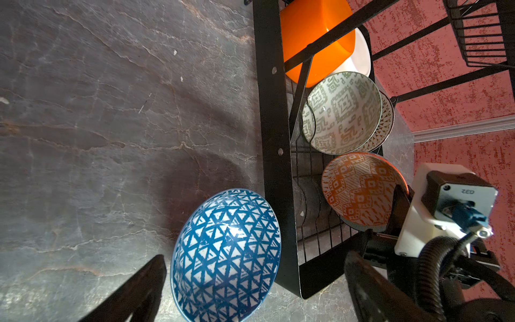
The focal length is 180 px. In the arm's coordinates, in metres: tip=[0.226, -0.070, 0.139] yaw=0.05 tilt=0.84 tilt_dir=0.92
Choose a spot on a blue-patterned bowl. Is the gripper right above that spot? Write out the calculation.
Blue-patterned bowl: at (226, 257)
Going straight down, the gripper lands at: (188, 227)
Gap right in the picture ≈ 0.047 m
Gap up in the picture ≈ -0.039 m
Picture right, in the arm's axes = (cos(yaw), sin(yaw)) = (cos(0.05), sin(0.05)) = (0.999, 0.050)
Picture up, in the arm's axes = (-sin(yaw), cos(yaw)) = (-0.050, 0.999)
Move = gap right * picture right + gap up * picture up = 0.047 * (0.999, 0.050) + (-0.039) * (-0.050, 0.999) = (0.049, -0.037) m
New position = tip + move = (0.226, -0.070) + (0.049, -0.037) = (0.275, -0.107) m
Length of the move = sqrt(0.049^2 + (-0.037)^2) = 0.061 m
Lined up (within 0.02 m)? 0.061 >= 0.02, so no
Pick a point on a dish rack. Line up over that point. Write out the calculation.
Dish rack: at (319, 239)
Going straight down, the gripper lands at: (188, 227)
Gap right in the picture ≈ 0.230 m
Gap up in the picture ≈ -0.050 m
Picture right, in the arm's axes = (cos(yaw), sin(yaw)) = (cos(0.05), sin(0.05)) = (0.999, 0.050)
Picture up, in the arm's axes = (-sin(yaw), cos(yaw)) = (-0.050, 0.999)
Move = gap right * picture right + gap up * picture up = 0.230 * (0.999, 0.050) + (-0.050) * (-0.050, 0.999) = (0.232, -0.038) m
New position = tip + move = (0.226, -0.070) + (0.232, -0.038) = (0.458, -0.108) m
Length of the move = sqrt(0.232^2 + (-0.038)^2) = 0.235 m
Lined up to begin with (within 0.02 m)? 0.235 >= 0.02, so no
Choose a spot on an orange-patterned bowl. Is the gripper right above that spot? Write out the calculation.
Orange-patterned bowl: at (360, 178)
Going straight down, the gripper lands at: (188, 227)
Gap right in the picture ≈ 0.244 m
Gap up in the picture ≈ 0.049 m
Picture right, in the arm's axes = (cos(yaw), sin(yaw)) = (cos(0.05), sin(0.05)) = (0.999, 0.050)
Picture up, in the arm's axes = (-sin(yaw), cos(yaw)) = (-0.050, 0.999)
Move = gap right * picture right + gap up * picture up = 0.244 * (0.999, 0.050) + 0.049 * (-0.050, 0.999) = (0.241, 0.061) m
New position = tip + move = (0.226, -0.070) + (0.241, 0.061) = (0.467, -0.009) m
Length of the move = sqrt(0.241^2 + 0.061^2) = 0.249 m
Lined up (within 0.02 m)? 0.249 >= 0.02, so no
